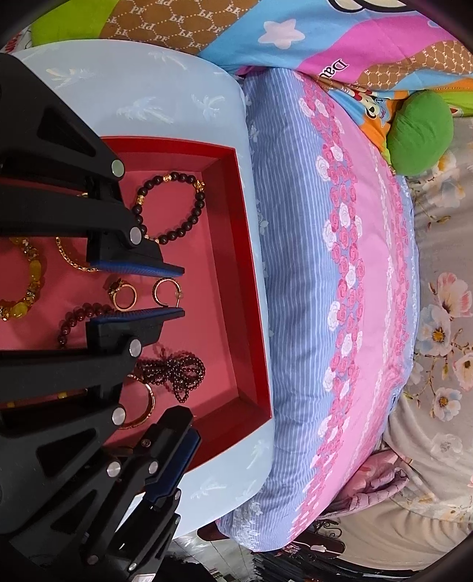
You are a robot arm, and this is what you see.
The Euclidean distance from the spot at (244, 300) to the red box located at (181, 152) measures 13 cm.
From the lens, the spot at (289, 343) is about 27 cm away.
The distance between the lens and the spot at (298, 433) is 28 cm.
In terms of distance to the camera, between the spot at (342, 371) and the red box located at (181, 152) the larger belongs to the spot at (342, 371).
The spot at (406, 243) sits 59 cm from the camera.
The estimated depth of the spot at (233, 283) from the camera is 18 cm.
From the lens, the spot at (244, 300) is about 18 cm away.
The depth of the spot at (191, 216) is 18 cm.
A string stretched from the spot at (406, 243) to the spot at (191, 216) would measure 75 cm.
